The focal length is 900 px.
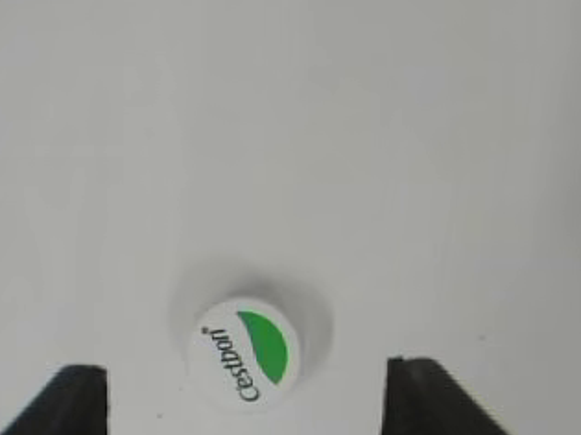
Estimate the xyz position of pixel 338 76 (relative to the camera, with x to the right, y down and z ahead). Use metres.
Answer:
(0.012, -0.037, 0.238)

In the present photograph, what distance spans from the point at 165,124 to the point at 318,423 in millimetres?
88

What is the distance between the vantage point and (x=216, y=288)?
0.771ft

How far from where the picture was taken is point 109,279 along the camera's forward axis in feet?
0.77

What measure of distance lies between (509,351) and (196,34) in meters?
0.12

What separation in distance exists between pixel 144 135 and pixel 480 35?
3.60 inches

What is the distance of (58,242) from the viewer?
0.769 feet

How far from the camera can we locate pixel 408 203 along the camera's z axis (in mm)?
237

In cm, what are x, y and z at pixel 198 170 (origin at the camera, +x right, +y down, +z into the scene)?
(-2.4, -1.2, 23.6)

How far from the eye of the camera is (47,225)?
234mm

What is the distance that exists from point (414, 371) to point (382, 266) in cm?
12.3

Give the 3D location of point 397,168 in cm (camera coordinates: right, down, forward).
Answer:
(2.8, -1.3, 23.8)

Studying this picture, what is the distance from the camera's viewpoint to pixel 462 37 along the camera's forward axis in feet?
0.79

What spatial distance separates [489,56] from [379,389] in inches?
3.61

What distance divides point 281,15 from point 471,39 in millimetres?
50

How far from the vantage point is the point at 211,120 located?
0.24m

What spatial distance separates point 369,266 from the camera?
23.6 centimetres

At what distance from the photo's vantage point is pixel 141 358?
234mm
